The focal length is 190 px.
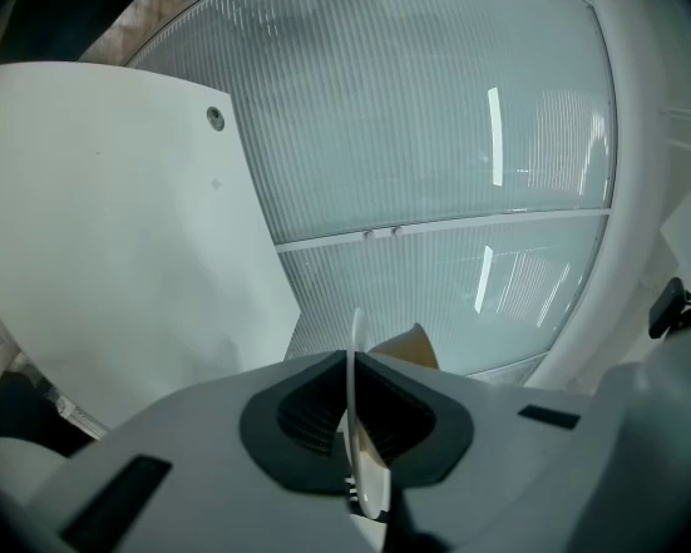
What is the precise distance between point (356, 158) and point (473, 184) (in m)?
0.40

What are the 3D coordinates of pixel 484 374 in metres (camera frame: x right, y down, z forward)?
(0.982, 0.713, 1.092)

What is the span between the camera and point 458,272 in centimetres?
69.7

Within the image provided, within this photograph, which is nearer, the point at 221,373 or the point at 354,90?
the point at 221,373

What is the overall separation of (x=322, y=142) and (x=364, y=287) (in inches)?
21.57

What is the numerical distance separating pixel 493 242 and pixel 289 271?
2.698 ft

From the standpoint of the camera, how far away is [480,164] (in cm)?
47.7

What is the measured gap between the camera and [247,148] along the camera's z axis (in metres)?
0.51

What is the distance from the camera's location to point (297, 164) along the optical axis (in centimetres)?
53.6

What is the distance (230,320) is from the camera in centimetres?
39.7

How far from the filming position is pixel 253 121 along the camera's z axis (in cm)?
45.8

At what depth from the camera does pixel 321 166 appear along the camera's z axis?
1.755ft

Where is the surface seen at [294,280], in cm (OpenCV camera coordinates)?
(-21.4, 1.7, 77.3)

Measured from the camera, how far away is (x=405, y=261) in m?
0.69

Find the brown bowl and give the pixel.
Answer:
[409,349]

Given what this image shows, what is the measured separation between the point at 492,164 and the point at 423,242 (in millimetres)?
364

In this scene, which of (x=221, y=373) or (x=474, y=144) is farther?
(x=474, y=144)

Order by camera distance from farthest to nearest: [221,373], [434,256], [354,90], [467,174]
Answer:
[434,256] → [467,174] → [354,90] → [221,373]
